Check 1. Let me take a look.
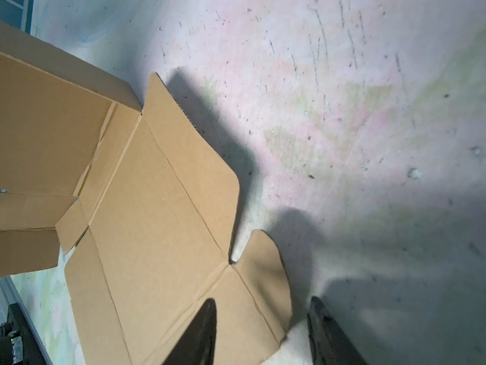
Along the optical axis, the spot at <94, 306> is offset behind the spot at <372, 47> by 13.3cm.
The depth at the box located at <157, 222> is 16.9cm.
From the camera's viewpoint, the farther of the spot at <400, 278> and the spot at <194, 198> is the spot at <194, 198>.
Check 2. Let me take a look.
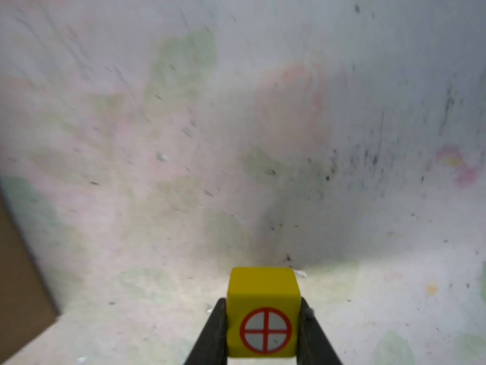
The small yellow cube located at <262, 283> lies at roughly 8.4cm from the camera.
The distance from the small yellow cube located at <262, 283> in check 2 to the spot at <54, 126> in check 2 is 13.7cm.
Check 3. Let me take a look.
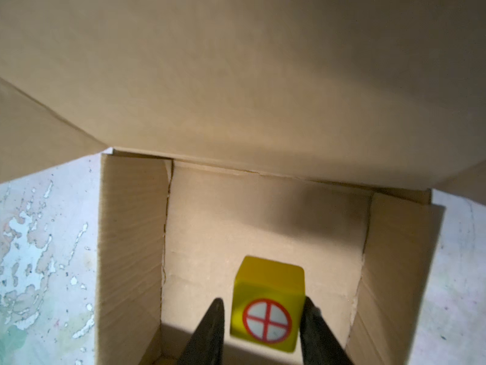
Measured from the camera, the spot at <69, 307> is 19.4cm away.
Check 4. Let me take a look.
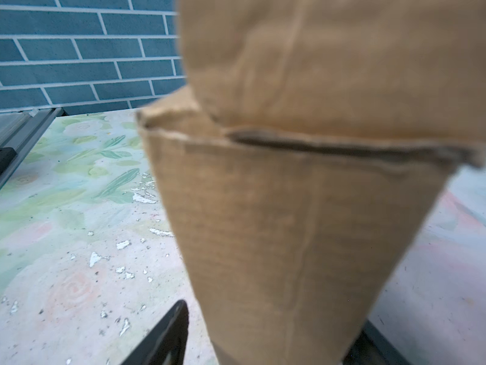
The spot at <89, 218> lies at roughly 24.5cm from the camera.
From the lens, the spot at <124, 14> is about 48.0cm away.
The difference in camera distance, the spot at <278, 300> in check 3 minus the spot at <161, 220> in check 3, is -7.8cm.
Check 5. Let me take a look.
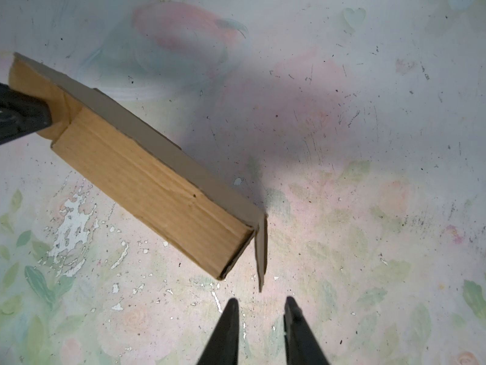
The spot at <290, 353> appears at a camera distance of 7.7cm.
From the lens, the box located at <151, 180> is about 14.2cm away.
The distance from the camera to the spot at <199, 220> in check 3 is 15.6cm.
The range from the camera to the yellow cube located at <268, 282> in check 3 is 8.2cm.
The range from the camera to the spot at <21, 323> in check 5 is 31.2cm.
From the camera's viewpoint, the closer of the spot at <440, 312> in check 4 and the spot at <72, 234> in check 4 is the spot at <440, 312> in check 4.
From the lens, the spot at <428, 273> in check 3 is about 7.7cm away.
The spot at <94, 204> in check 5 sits 31.9cm from the camera.
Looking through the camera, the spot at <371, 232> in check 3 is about 12.4cm away.
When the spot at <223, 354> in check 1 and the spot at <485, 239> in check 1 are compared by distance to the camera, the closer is the spot at <485, 239> in check 1.
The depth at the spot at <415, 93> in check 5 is 28.8cm.
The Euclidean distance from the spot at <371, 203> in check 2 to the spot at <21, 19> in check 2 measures 20.6cm.
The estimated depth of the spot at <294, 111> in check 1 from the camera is 11.1cm.
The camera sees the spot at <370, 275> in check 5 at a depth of 26.7cm.
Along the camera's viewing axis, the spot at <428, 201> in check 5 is 26.9cm out.
